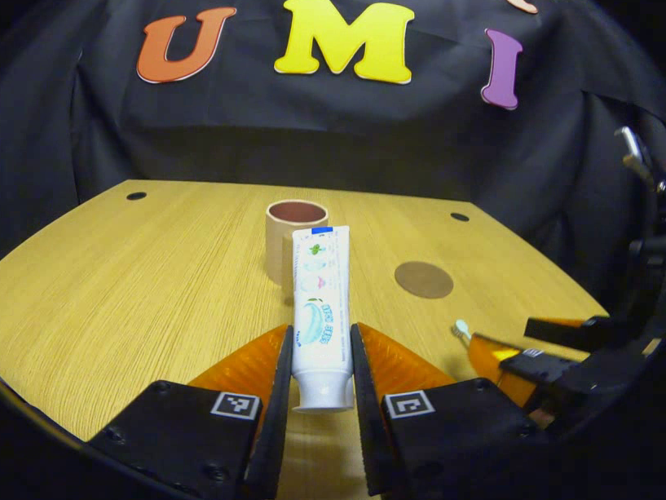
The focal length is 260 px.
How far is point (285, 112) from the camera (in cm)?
56.2
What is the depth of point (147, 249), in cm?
33.1
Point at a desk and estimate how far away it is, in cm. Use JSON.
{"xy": [131, 284], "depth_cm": 25.6}
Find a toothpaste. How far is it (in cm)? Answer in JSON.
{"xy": [320, 299], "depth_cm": 14.0}
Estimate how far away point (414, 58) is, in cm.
49.6
